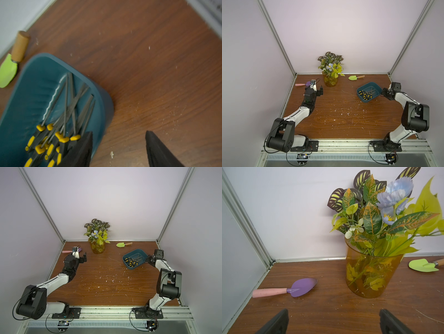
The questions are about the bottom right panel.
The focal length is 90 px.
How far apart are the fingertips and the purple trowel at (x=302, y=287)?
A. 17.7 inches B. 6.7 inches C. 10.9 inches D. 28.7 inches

C. 10.9 inches

